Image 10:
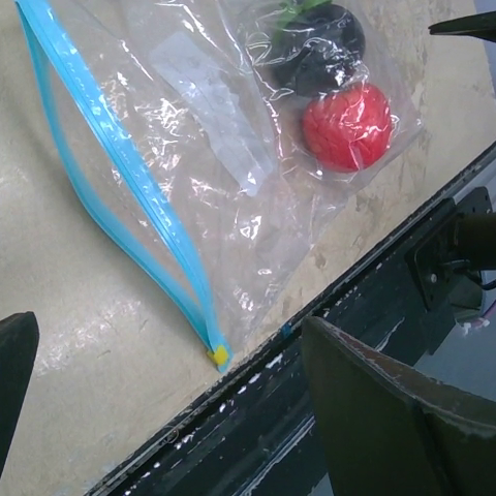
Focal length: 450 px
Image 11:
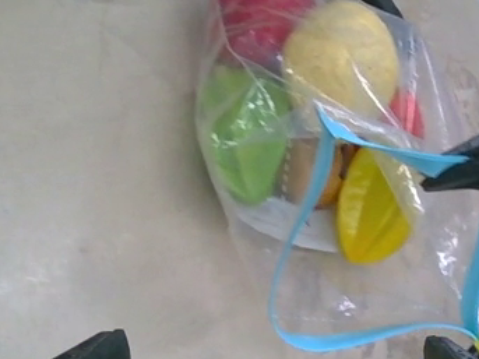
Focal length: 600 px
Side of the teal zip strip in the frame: right.
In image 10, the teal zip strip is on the left.
